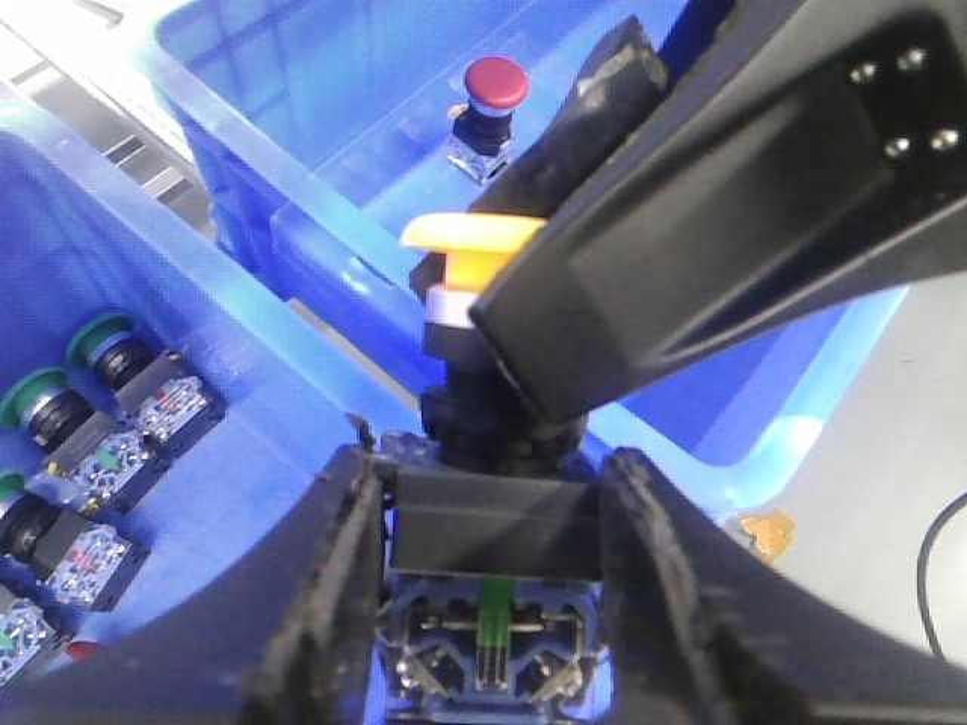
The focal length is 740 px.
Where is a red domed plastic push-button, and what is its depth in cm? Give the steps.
Position in the image: (494, 79)
Edge pixels: (466, 83), (528, 83)
Apparent span = 528 - 466 = 62 px
Physical span ~ 3.7 cm
Distance = focal length * physical span / apparent span = 740 * 3.7 / 62 = 44.2 cm
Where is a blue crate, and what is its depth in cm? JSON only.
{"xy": [310, 104], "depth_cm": 43.5}
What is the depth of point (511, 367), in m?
0.10
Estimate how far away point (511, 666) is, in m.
0.10
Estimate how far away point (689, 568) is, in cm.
7.1
